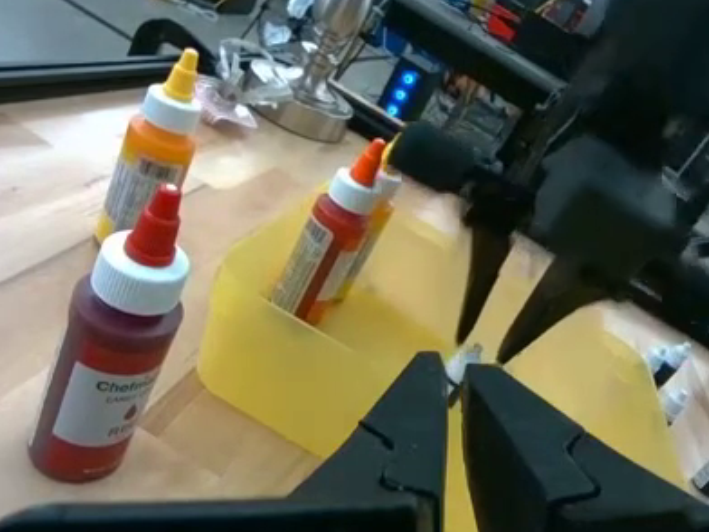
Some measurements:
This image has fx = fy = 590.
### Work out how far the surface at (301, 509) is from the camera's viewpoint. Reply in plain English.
I'd estimate 35 mm.

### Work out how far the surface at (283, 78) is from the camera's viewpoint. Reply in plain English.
I'd estimate 698 mm.

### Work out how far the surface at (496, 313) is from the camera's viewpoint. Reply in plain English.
I'd estimate 424 mm.

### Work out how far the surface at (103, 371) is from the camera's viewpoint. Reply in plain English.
I'd estimate 204 mm.

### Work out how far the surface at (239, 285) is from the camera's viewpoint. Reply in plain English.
I'd estimate 270 mm.

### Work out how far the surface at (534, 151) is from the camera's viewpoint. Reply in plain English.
I'd estimate 283 mm.

